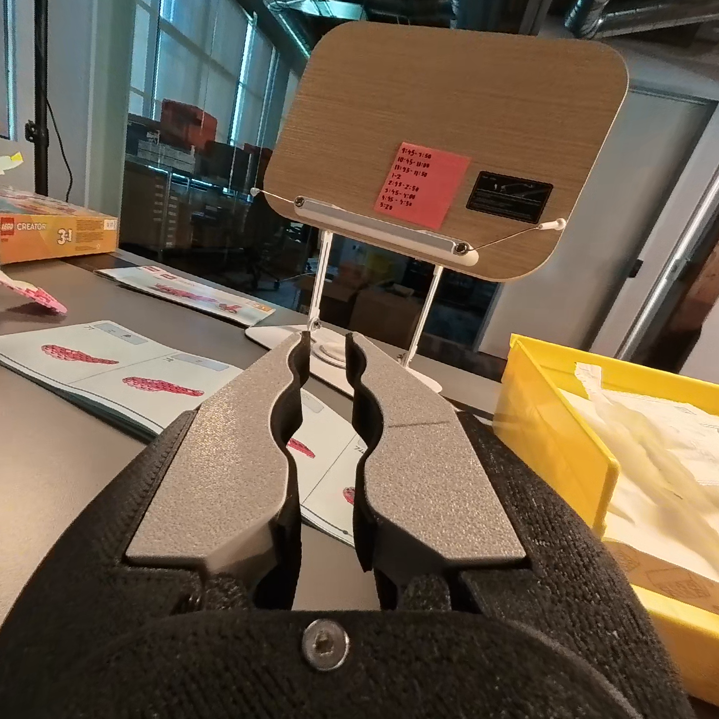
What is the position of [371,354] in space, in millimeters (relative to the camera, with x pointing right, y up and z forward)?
(3, 1, 119)

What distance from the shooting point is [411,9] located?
149.37 inches

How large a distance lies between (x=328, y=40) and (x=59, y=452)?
52.6cm

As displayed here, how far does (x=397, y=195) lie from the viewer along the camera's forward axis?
0.439 meters

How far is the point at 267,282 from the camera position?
425.1 centimetres

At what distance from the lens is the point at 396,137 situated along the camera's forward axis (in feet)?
1.459

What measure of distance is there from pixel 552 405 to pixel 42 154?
3.748ft

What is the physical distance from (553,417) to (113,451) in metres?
0.267

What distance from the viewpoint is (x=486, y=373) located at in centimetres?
345.4

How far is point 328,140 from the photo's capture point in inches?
18.43

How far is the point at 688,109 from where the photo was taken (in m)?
3.361

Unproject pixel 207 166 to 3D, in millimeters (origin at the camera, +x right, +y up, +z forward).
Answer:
(-1599, 1989, 4044)

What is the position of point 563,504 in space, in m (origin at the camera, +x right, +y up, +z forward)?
(0.037, -0.027, 0.076)

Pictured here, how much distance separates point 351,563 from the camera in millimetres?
204

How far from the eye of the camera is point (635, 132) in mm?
3450

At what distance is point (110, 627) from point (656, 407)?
1.097 feet
